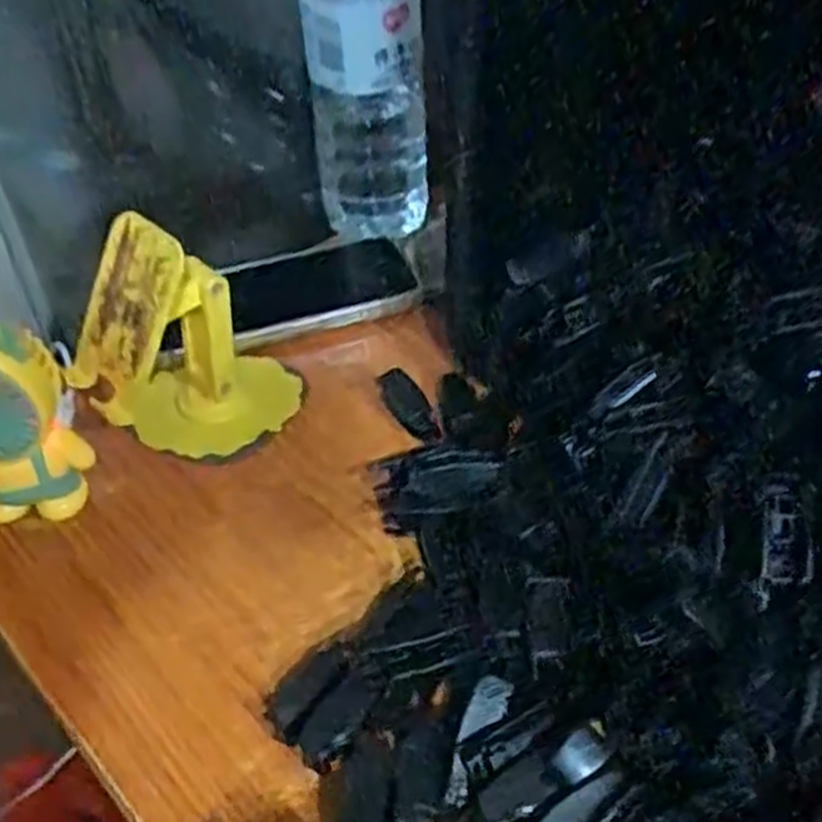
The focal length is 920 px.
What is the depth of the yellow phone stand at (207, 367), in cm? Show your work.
Opposite edges: (100, 259), (295, 416)
True size: about 12.9 cm
Apparent size = sqrt((295 - 100)^2 + (416 - 259)^2) = 250 px
Distance = focal length * true size / apparent size = 920 * 12.9 / 250 = 47.5 cm
